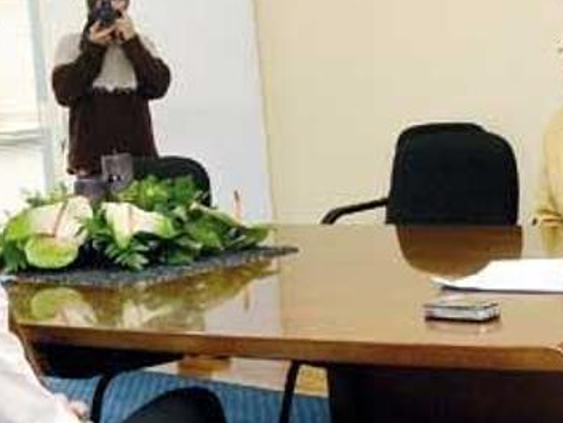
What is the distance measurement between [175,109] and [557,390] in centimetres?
397

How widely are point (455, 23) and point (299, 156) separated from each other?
1.06 metres

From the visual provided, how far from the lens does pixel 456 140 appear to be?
138 inches

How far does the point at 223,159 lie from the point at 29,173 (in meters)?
1.61

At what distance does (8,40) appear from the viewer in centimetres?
663

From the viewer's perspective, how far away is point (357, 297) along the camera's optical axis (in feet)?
5.93

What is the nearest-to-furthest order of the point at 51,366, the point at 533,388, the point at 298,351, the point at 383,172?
1. the point at 298,351
2. the point at 533,388
3. the point at 51,366
4. the point at 383,172

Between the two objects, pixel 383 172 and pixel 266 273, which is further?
pixel 383 172

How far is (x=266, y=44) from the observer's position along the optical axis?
212 inches

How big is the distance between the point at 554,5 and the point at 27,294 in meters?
2.75

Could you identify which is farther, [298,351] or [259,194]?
[259,194]

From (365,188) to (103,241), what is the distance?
291cm

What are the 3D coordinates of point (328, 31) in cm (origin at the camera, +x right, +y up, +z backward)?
(21, 79, -511)

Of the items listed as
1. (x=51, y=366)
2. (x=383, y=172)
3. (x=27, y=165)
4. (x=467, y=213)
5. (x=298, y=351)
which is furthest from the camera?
(x=27, y=165)

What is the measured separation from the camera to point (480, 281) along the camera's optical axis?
1.80 metres

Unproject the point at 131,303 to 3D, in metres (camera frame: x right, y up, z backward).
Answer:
(-0.25, -0.15, -1.93)

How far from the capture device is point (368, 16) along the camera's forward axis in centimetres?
493

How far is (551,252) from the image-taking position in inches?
82.8

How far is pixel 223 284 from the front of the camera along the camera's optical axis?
6.73 feet

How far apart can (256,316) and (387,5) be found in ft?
10.9

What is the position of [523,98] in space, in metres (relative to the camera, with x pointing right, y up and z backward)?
(0.91, 0.42, -4.40)

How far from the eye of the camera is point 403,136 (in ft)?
12.4

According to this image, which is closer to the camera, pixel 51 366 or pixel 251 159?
pixel 51 366
